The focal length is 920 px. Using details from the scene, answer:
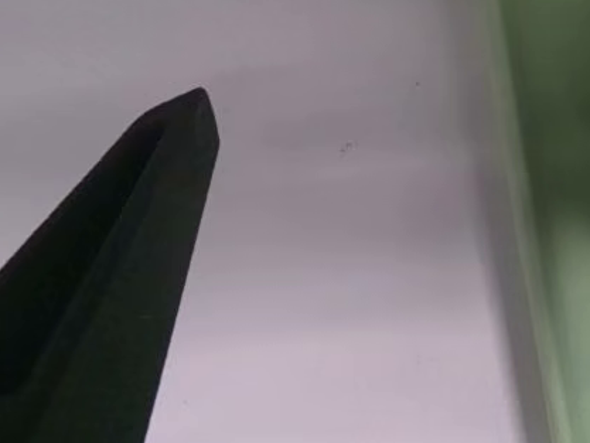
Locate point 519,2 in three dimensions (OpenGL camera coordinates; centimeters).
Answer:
(3.5, 3.4, -13.8)

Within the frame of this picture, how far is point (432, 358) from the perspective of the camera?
16.8 centimetres

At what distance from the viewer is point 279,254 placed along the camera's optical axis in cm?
16.6

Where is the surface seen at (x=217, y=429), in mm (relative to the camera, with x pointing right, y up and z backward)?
(-13, -39, -183)

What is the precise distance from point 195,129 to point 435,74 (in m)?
0.046

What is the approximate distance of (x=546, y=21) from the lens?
138 millimetres

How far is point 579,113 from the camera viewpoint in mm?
143

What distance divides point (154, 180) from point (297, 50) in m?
0.053

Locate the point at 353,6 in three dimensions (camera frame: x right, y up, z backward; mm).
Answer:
(10, 35, -146)

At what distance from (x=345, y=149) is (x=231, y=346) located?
0.145 feet

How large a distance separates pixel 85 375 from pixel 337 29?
0.079 metres

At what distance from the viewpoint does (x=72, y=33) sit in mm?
157

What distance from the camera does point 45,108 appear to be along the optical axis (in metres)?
0.163

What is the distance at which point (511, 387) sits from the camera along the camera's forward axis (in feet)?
0.549

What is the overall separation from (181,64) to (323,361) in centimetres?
5.9

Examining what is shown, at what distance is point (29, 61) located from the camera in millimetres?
161

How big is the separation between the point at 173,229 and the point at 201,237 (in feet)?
0.181

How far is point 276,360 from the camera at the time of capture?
174 mm
